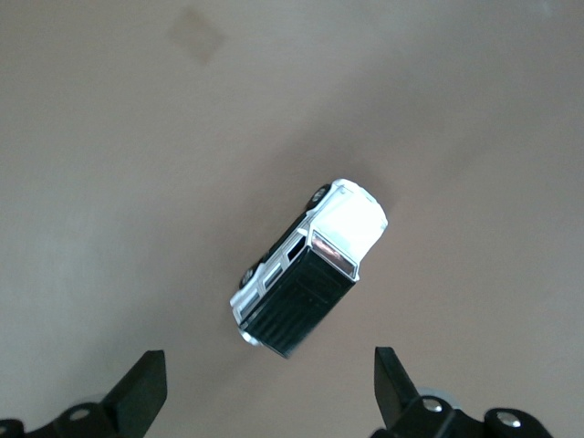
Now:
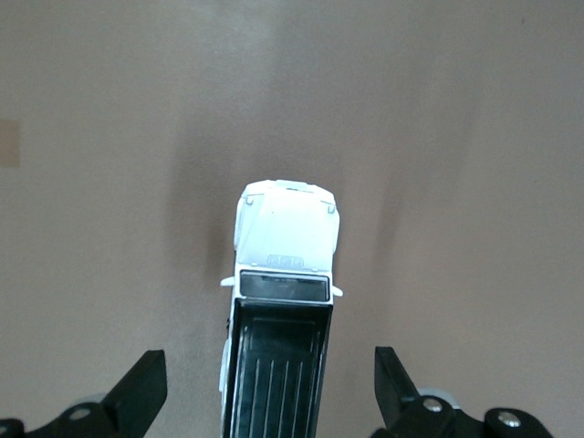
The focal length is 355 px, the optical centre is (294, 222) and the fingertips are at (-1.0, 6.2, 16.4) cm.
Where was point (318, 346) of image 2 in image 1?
[331, 301]
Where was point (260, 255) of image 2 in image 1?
[328, 228]
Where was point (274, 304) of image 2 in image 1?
[326, 262]
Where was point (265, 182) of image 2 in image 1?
[354, 185]
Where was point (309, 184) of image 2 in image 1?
[377, 202]
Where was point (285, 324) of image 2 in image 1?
[324, 277]
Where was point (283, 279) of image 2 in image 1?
[333, 250]
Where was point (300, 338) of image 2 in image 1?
[327, 290]
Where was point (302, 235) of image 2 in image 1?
[357, 231]
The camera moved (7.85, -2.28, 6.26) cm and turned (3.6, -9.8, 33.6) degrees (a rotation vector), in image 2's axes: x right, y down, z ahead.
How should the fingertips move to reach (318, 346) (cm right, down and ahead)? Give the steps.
In image 1: (331, 301)
Lens distortion: small
Corrected for the turn = (331, 301) rotated by (-3.6, 9.8, -33.6) degrees = (439, 274)
Shift in x = 439 - 318 = 121 px
Pixels from centre = 439 - 294 = 145 px
Depth = (focal length * move right - pixels from centre * move ahead) / shift = (355 * 7.85 - 145 * 6.26) / 121 = (2786.75 - 907.7) / 121 = 1879.05 / 121 = 15.5 cm
Right of the camera = (x - centre x) * depth / focal length = (318 - 294) * 15.5 / 355 = 1.0 cm
Down from the camera = (y - centre y) * depth / focal length = (346 - 222) * 15.5 / 355 = 5.4 cm
Offset = (right, down, depth) - fingertips = (1.0, 5.4, 15.5) - (-1.0, 6.2, 16.4) = (2.0, -0.8, -0.9) cm
Is that point where the fingertips would close? maybe
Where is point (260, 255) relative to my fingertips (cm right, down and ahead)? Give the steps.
In image 1: (328, 228)
Lens distortion: small
Corrected for the turn = (328, 228) rotated by (-3.6, 9.8, -33.6) degrees = (392, 211)
Shift in x = 392 - 260 = 132 px
Pixels from centre = 392 - 294 = 98 px
Depth = (focal length * move right - pixels from centre * move ahead) / shift = (355 * 7.85 - 98 * 6.26) / 132 = (2786.75 - 613.48) / 132 = 2173.27 / 132 = 16.5 cm
Right of the camera = (x - centre x) * depth / focal length = (260 - 294) * 16.5 / 355 = -1.6 cm
Down from the camera = (y - centre y) * depth / focal length = (255 - 222) * 16.5 / 355 = 1.5 cm
Offset = (right, down, depth) - fingertips = (-1.6, 1.5, 16.5) - (-1.0, 6.2, 16.4) = (-0.6, -4.7, 0.1) cm
Is that point where the fingertips would close? no
